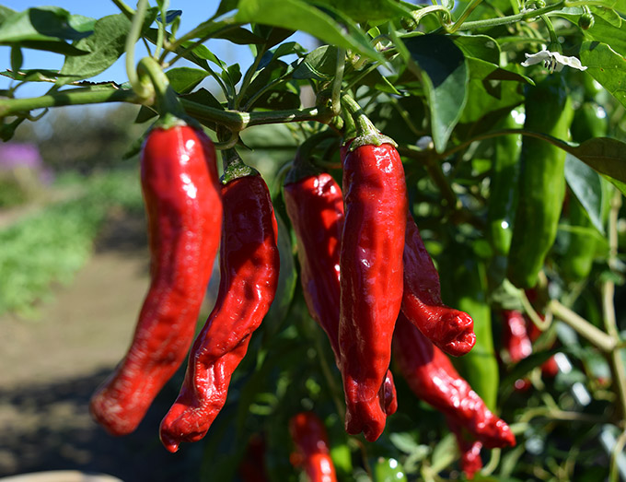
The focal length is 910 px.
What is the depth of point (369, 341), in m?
0.28
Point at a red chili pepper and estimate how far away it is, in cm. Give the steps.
Pixel: (169, 269)
Edge pixels: (128, 432), (197, 131)
Apparent size = sqrt((197 - 128)^2 + (432 - 131)^2) = 309 px
True size: about 8.2 cm
Depth = focal length * true size / apparent size = 910 * 8.2 / 309 = 24.1 cm
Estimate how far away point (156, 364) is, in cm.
24.8
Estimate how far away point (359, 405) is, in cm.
28.3
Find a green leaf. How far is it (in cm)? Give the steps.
Pixel: (440, 81)
Edge pixels: (432, 35), (445, 148)
Apparent size = sqrt((445 - 432)^2 + (148 - 35)^2) = 114 px
True size: about 3.1 cm
Depth = focal length * true size / apparent size = 910 * 3.1 / 114 = 24.7 cm
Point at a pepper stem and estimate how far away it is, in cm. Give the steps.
Pixel: (162, 94)
Edge pixels: (143, 58), (179, 123)
Apparent size = sqrt((179 - 143)^2 + (123 - 58)^2) = 74 px
True size: about 2.0 cm
Depth = focal length * true size / apparent size = 910 * 2.0 / 74 = 24.6 cm
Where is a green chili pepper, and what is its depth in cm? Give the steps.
Pixel: (539, 181)
Edge pixels: (525, 286), (554, 76)
Apparent size = sqrt((554 - 525)^2 + (286 - 76)^2) = 212 px
True size: about 8.6 cm
Depth = focal length * true size / apparent size = 910 * 8.6 / 212 = 36.9 cm
